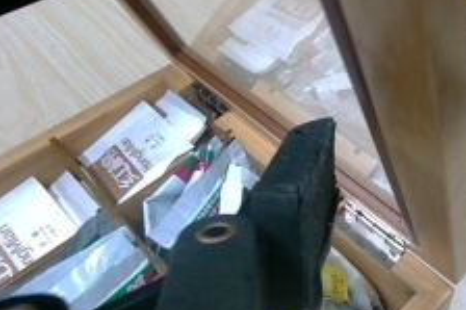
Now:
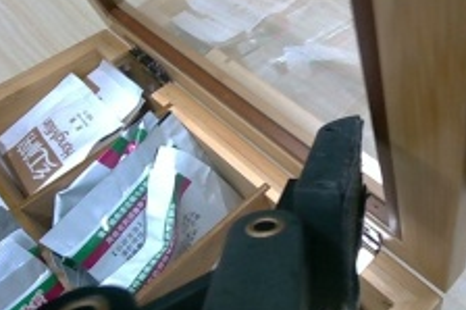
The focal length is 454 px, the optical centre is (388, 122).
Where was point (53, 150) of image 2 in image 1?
[133, 165]
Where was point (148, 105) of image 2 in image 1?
[211, 130]
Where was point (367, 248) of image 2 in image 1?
[392, 248]
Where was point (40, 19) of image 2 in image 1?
[91, 47]
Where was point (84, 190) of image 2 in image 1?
[168, 198]
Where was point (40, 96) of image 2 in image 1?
[118, 119]
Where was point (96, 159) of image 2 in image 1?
[174, 173]
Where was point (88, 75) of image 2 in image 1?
[156, 102]
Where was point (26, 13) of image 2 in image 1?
[78, 40]
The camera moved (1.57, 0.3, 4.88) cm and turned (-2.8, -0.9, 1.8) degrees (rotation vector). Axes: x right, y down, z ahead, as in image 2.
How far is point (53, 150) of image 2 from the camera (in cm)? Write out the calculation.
Same point in image 1: (133, 165)
Lens distortion: small
With the camera's turn undone = (133, 165) rotated by (2.8, 0.9, -1.8) degrees = (144, 150)
Parallax in x = 144 - 53 = 91 px
Pixels from centre = 144 - 388 = -244 px
Depth = (focal length * move right - pixels from centre * move ahead) / parallax = (454 * 1.57 - (-244) * 4.88) / 91 = (712.78 - (-1190.72)) / 91 = 1903.5 / 91 = 20.9 cm
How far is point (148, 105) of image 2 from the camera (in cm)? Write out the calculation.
Same point in image 1: (211, 130)
Lens distortion: small
With the camera's turn undone = (211, 130) rotated by (2.8, 0.9, -1.8) degrees = (219, 113)
Parallax in x = 219 - 148 = 71 px
Pixels from centre = 219 - 388 = -169 px
Depth = (focal length * move right - pixels from centre * move ahead) / parallax = (454 * 1.57 - (-169) * 4.88) / 71 = (712.78 - (-824.72)) / 71 = 1537.5 / 71 = 21.7 cm
